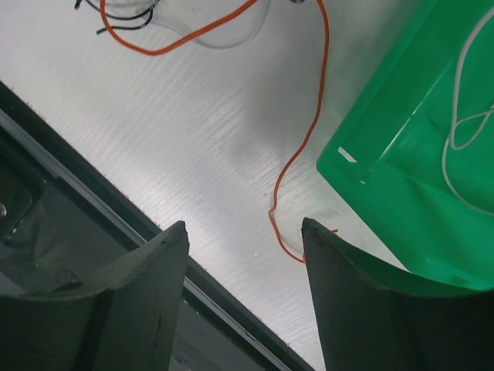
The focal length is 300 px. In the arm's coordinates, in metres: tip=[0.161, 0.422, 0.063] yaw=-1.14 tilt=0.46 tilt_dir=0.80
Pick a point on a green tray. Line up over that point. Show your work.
Green tray: at (378, 141)
Where the gripper would land: (259, 183)
Offset right in the image ≈ 0.056 m
Offset up in the image ≈ 0.043 m
Image right, in the arm's axes = (cos(yaw), sin(yaw)) = (cos(-1.14), sin(-1.14)) = (0.418, -0.909)
Image up, in the arm's axes = (-sin(yaw), cos(yaw)) = (0.909, 0.418)
Move = offset right × image right + offset up × image up = 0.056 × (0.418, -0.909) + 0.043 × (0.909, 0.418) = (0.062, -0.033) m
Target = tip + move = (0.161, 0.422) + (0.062, -0.033) = (0.223, 0.389) m
Distance to move = √(0.062² + (-0.033)²) = 0.070 m
Lined up already (within 0.02 m)? 0.070 ≥ 0.02, so no
